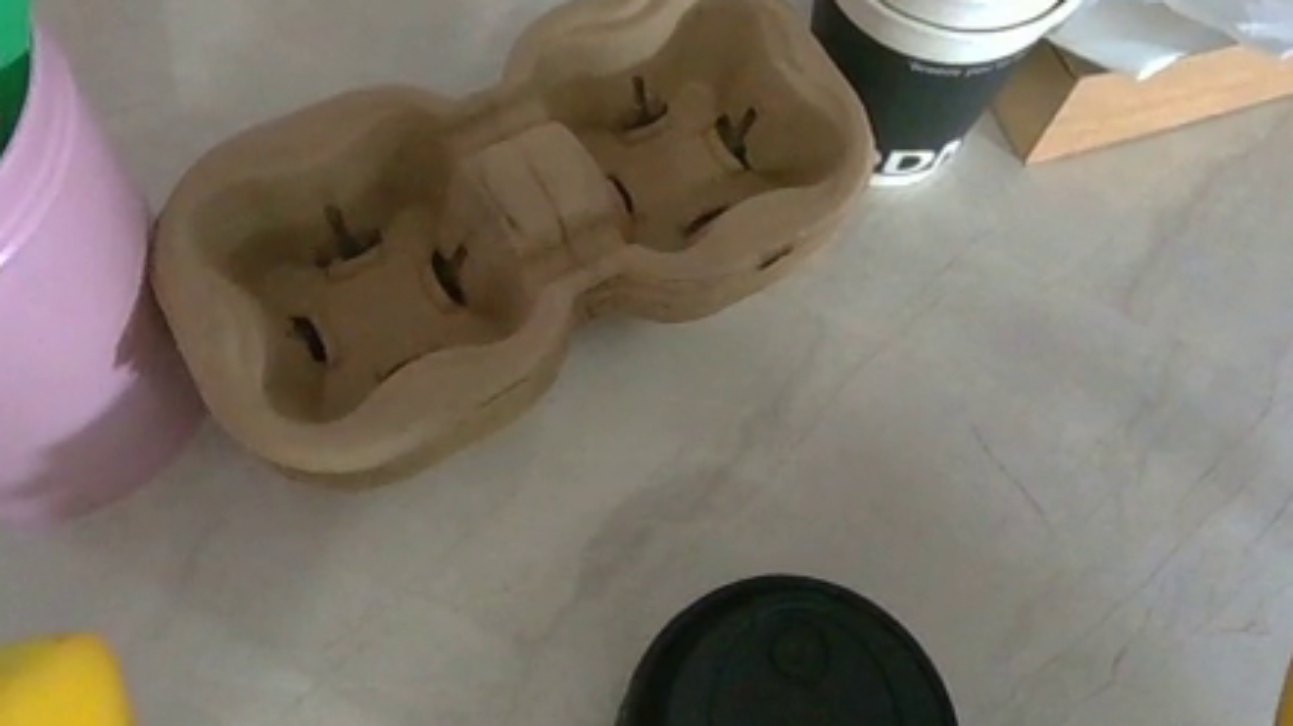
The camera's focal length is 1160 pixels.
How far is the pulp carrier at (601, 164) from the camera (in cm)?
35.6
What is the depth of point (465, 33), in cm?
46.8
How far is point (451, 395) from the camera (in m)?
0.317
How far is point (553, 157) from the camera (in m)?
0.352
